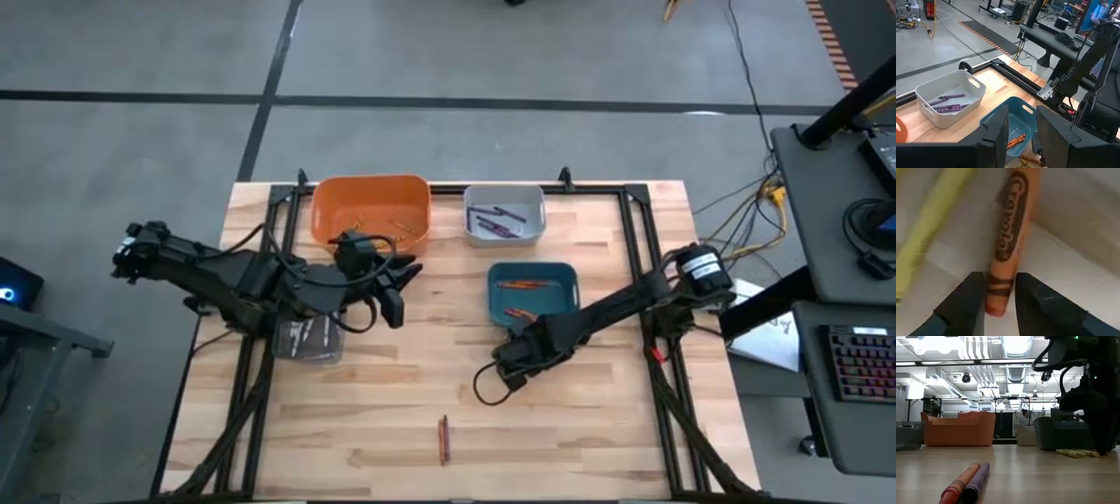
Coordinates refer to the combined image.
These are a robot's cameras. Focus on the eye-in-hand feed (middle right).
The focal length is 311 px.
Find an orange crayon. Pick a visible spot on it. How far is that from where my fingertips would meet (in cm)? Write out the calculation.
Where the fingertips would meet: at (1006, 290), depth ≈ 10.9 cm
Orange crayon: at (1014, 210), depth ≈ 10.1 cm
Ahead = object depth - fingertip depth = 10.1 - 10.9 = -0.8 cm
Right of the fingertips ≈ 0.2 cm
Down from the fingertips ≈ -2.7 cm
Distance = √(ahead² + right² + down²) = √((-0.8)² + 0.2² + (-2.7)²) = 2.8 cm
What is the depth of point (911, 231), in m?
0.11
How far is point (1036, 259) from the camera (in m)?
0.11
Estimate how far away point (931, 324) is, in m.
0.07
